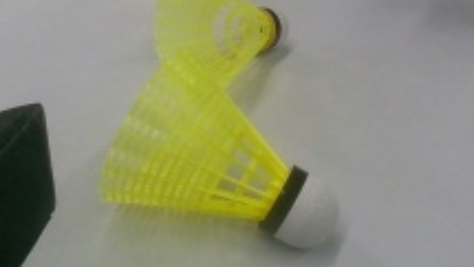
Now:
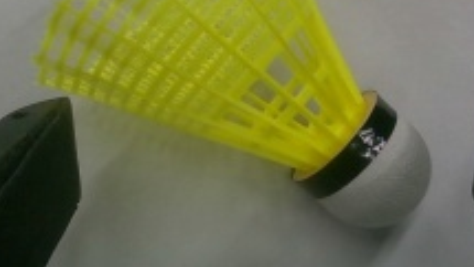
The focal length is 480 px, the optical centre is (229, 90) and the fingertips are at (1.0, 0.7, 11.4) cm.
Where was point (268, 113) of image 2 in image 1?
[232, 195]
